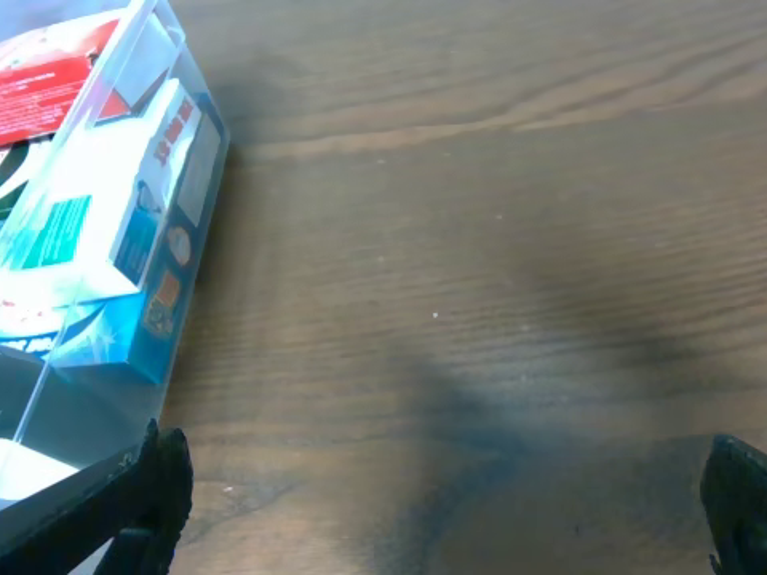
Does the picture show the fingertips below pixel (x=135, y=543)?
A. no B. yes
A. no
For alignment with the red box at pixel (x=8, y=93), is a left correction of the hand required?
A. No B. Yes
B. Yes
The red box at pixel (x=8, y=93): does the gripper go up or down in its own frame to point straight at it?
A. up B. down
A. up
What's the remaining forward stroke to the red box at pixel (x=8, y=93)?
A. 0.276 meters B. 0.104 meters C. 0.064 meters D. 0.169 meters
D. 0.169 meters
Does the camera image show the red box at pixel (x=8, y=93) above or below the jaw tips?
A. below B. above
B. above
